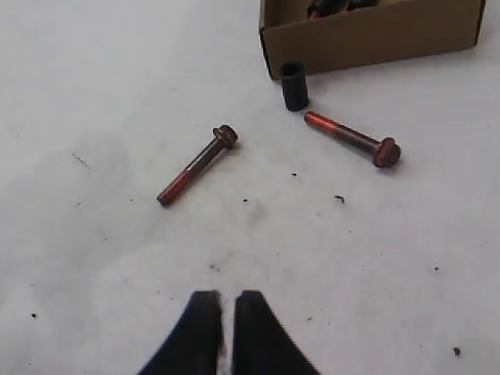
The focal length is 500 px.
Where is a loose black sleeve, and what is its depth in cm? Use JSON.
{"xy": [294, 84], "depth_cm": 35.6}
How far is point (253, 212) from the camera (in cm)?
32.9
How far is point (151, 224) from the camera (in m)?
0.344
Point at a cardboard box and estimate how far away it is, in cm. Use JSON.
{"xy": [373, 35], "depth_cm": 36.7}
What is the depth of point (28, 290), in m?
0.339
